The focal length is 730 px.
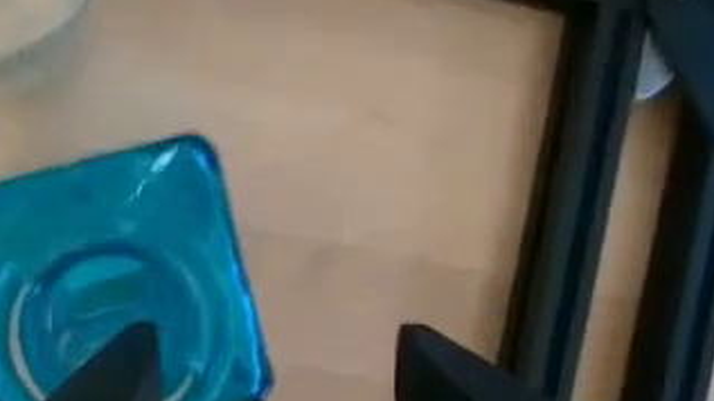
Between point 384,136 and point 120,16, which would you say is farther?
point 384,136

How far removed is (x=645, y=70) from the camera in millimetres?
304

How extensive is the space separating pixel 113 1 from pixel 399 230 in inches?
5.24

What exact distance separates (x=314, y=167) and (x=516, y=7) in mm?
101

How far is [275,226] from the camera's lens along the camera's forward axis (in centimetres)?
26.8

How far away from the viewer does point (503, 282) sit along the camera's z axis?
298 mm

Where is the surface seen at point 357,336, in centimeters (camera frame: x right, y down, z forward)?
(-0.1, 5.1, 27.8)

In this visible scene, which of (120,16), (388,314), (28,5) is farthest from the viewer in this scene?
(388,314)

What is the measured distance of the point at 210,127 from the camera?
0.260 meters

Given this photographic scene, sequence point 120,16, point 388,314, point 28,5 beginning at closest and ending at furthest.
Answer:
point 28,5, point 120,16, point 388,314

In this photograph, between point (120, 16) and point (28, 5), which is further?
point (120, 16)

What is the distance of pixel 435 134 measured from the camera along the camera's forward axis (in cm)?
29.0

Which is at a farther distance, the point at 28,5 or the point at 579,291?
the point at 579,291

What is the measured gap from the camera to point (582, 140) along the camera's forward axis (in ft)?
0.968

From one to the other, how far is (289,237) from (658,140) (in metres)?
0.154

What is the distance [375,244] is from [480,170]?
5.1 cm

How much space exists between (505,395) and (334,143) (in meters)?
0.200

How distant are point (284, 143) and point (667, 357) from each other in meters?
0.169

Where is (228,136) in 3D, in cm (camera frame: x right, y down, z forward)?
(-4.7, -2.3, 26.2)

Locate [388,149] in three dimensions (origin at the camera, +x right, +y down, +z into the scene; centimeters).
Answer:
(1.0, -1.8, 28.3)

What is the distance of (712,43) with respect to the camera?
0.309m

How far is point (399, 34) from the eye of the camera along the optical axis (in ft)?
0.936

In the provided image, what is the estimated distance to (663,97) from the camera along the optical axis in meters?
0.320
